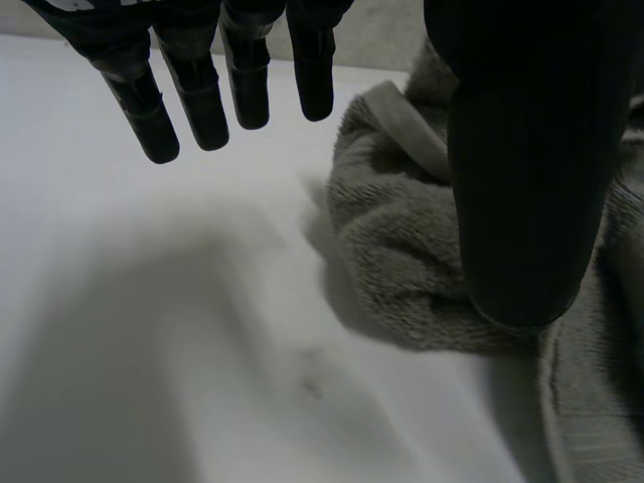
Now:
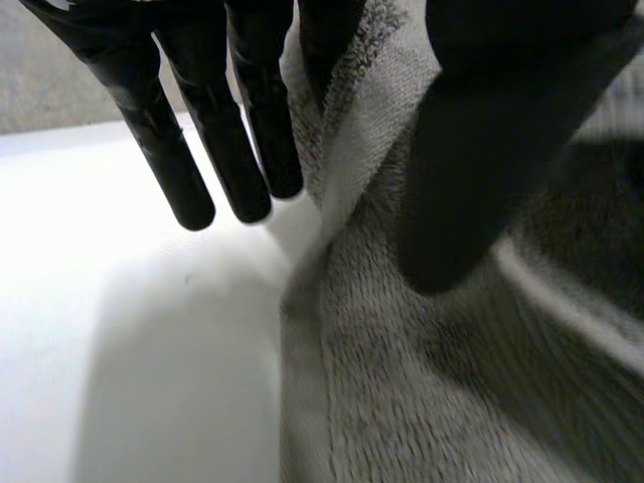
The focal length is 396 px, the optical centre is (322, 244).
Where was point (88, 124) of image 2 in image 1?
out of view
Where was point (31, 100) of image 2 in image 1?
out of view
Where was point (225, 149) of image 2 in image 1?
moved
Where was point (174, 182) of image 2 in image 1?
moved
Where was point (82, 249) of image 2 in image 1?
out of view
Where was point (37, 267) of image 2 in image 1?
out of view
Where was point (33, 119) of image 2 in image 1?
out of view
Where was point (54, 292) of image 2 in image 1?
out of view
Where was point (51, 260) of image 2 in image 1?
out of view
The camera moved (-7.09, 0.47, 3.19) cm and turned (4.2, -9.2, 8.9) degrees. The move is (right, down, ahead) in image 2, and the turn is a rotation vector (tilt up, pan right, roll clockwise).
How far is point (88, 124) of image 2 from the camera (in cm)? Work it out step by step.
Match in image 1: out of view, so can't triangulate
Depth by eye ~ 59.5 cm
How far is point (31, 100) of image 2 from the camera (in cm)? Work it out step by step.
Match in image 1: out of view, so can't triangulate
Depth by eye ~ 55.7 cm
